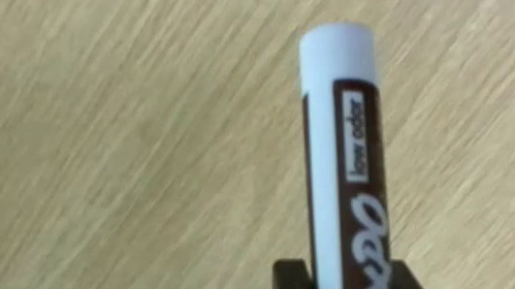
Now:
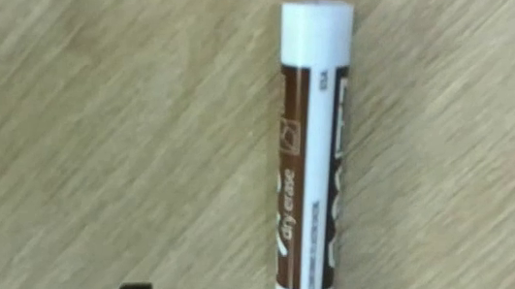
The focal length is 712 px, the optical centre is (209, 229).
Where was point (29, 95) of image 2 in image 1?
[136, 237]
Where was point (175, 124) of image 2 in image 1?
[250, 242]
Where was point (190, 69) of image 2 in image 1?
[257, 201]
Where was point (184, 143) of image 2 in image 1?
[259, 255]
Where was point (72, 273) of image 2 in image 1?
out of view
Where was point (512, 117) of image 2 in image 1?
out of view
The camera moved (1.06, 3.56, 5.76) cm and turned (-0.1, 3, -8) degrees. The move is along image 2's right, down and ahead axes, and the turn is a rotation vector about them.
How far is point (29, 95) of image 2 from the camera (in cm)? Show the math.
In image 1: (136, 237)
Lens distortion: small
Without the rotation = (136, 237) rotated by (0.1, -3, 8) degrees = (98, 223)
Parallax in y = 223 - 95 = 128 px
Pixels from centre = 223 - 229 = -6 px
Depth = (focal length × move down - pixels from centre × move ahead) / parallax = (712 × 3.56 - (-6) × 5.76) / 128 = (2534.72 - (-34.56)) / 128 = 2569.28 / 128 = 20.1 cm
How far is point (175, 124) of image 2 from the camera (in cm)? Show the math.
In image 1: (250, 242)
Lens distortion: small
Without the rotation = (250, 242) rotated by (0.1, -3, 8) degrees = (211, 244)
Parallax in y = 244 - 124 = 120 px
Pixels from centre = 244 - 229 = 15 px
Depth = (focal length × move down - pixels from centre × move ahead) / parallax = (712 × 3.56 - 15 × 5.76) / 120 = (2534.72 - 86.4) / 120 = 2448.32 / 120 = 20.4 cm
